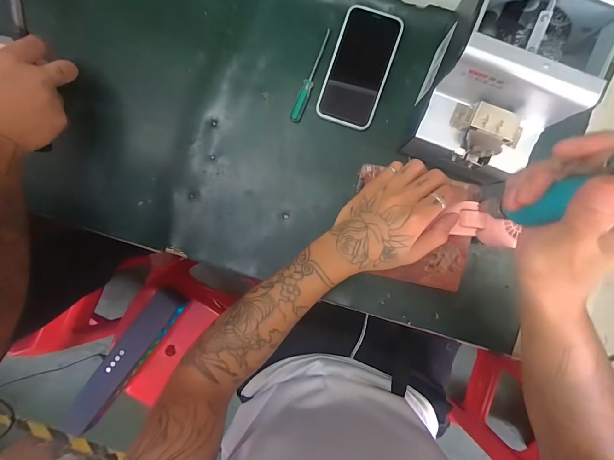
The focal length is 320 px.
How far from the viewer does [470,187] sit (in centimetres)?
38.2

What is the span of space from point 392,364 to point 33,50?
0.64 metres

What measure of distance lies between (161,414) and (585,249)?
15.48 inches

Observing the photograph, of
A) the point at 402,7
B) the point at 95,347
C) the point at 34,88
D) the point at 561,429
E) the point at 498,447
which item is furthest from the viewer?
the point at 95,347

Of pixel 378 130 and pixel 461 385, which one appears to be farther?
pixel 461 385

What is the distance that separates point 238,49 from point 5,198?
31.3cm

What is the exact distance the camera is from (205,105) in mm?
435

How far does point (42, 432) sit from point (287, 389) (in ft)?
4.02

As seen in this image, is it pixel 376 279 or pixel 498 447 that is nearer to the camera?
pixel 376 279

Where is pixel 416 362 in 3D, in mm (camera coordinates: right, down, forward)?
(185, 224, 543)

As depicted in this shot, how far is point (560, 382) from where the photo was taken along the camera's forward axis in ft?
0.95

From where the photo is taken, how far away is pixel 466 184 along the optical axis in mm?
381

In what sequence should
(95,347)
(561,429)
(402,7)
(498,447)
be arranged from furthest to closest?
(95,347), (498,447), (402,7), (561,429)

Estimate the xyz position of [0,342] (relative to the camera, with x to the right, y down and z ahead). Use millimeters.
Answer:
(-288, 106, 300)

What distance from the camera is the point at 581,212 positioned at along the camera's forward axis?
0.596 ft

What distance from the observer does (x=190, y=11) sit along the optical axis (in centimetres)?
42.4

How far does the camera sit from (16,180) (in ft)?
1.10

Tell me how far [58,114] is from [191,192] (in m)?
0.17

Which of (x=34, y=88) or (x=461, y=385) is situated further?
(x=461, y=385)

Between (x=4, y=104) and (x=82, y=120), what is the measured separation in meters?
0.13

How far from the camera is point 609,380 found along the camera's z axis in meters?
0.28

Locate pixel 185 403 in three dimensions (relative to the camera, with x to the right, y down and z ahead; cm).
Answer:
(-13.2, 18.8, 34.8)

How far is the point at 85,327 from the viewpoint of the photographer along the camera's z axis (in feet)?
2.56
